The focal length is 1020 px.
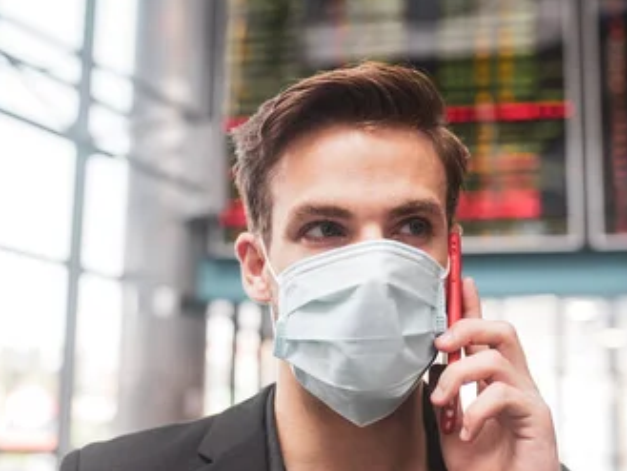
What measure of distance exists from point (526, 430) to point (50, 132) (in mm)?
3119

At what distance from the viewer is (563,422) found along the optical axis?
433 centimetres

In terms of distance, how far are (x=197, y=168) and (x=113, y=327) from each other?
787mm

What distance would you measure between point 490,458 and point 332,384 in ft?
0.81

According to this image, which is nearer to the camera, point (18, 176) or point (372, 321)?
point (372, 321)

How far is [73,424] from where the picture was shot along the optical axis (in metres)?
4.17

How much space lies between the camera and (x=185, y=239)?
14.5 ft

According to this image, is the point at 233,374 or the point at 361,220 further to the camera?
the point at 233,374

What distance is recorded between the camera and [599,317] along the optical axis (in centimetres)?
424

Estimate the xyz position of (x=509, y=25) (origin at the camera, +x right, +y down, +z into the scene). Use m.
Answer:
(0.82, -0.87, 4.25)

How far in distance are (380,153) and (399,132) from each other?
69mm

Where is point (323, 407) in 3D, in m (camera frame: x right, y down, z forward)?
(0.01, 0.27, 1.58)

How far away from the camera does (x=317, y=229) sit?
155 centimetres

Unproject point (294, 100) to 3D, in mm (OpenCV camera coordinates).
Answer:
(-30, -210, 1587)

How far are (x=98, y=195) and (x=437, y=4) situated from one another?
5.45 feet

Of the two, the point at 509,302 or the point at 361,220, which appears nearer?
the point at 361,220

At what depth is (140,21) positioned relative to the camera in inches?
182

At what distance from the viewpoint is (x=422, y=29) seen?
433 centimetres

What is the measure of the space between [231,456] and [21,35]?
2823 millimetres

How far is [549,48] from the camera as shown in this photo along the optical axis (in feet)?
13.8

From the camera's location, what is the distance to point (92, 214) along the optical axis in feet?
14.4
